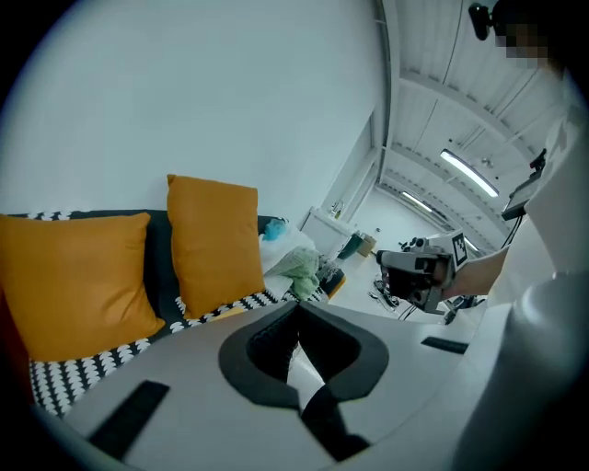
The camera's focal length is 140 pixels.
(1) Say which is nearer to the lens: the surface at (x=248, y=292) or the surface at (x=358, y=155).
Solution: the surface at (x=248, y=292)
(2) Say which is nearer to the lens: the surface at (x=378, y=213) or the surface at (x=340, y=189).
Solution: the surface at (x=340, y=189)
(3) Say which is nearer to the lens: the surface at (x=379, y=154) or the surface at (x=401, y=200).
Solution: the surface at (x=379, y=154)
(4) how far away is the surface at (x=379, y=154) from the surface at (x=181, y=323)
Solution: roughly 3.17m
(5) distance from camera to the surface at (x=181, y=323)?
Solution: roughly 0.34m
